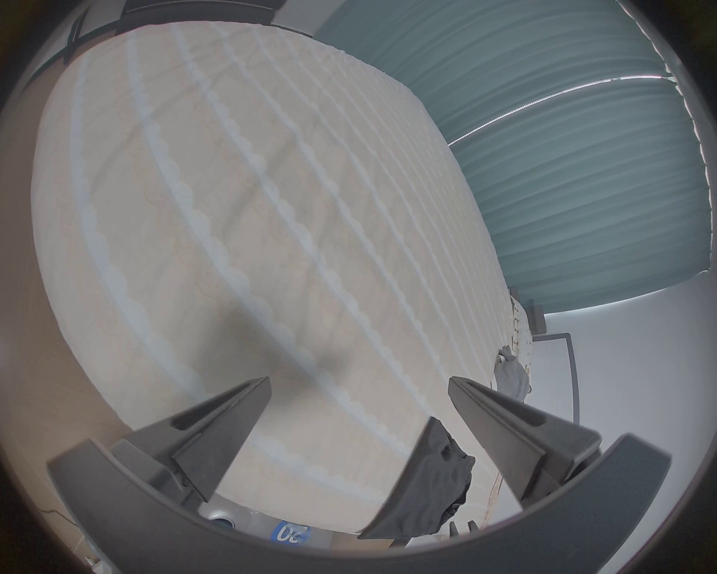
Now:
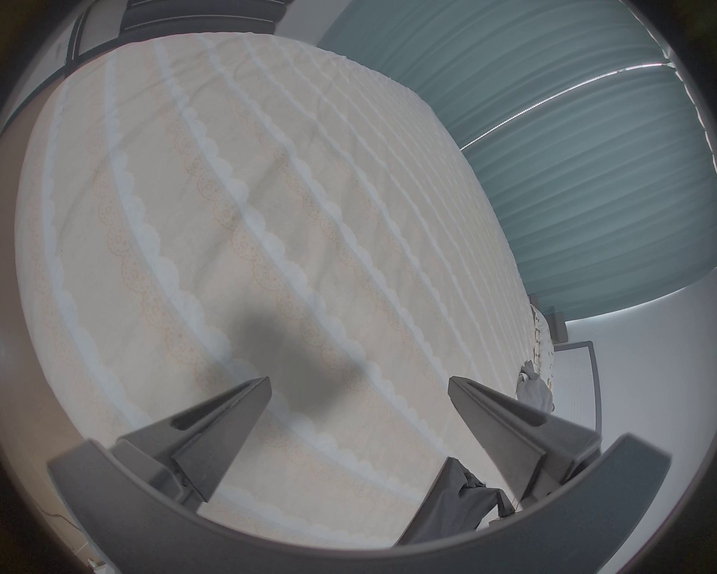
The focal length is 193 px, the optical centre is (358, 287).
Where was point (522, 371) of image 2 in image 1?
[500, 354]
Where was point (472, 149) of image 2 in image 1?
[457, 146]
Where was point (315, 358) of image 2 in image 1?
[317, 302]
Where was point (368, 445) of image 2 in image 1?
[360, 388]
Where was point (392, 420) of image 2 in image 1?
[380, 368]
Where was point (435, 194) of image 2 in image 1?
[419, 183]
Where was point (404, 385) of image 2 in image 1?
[390, 338]
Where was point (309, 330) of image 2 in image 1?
[313, 278]
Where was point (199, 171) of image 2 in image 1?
[224, 145]
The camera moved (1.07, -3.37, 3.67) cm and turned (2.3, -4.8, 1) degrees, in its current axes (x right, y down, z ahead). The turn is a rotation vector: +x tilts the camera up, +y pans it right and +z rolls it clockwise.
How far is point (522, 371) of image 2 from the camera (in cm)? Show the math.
In image 1: (500, 354)
Lens distortion: too large to triangulate
Depth by eye ~ 57.0 cm
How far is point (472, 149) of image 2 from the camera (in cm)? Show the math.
In image 1: (457, 146)
Lens distortion: too large to triangulate
Depth by eye ~ 105.4 cm
